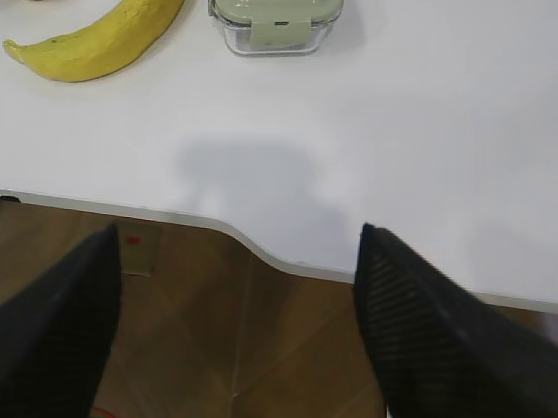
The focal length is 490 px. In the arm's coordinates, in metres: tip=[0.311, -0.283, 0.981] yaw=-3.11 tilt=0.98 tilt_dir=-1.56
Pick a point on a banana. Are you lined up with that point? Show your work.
Banana: pixel (106, 25)
Where the gripper would land, going straight down: (225, 377)
Gap right in the image ≈ -0.094 m
Gap up in the image ≈ 0.258 m
Image right, in the arm's axes = (cos(yaw), sin(yaw)) = (cos(-3.11), sin(-3.11)) = (-1.000, -0.032)
Image up, in the arm's axes = (-sin(yaw), cos(yaw)) = (0.032, -1.000)
Move = gap right · image right + gap up · image up = -0.094 · (-1.000, -0.032) + 0.258 · (0.032, -1.000) = (0.102, -0.255) m
New position = tip + move = (0.311, -0.283) + (0.102, -0.255) = (0.413, -0.538) m
Distance to move = √(0.102² + (-0.255)²) = 0.275 m
Lined up (within 0.02 m)? 0.275 ≥ 0.02, so no
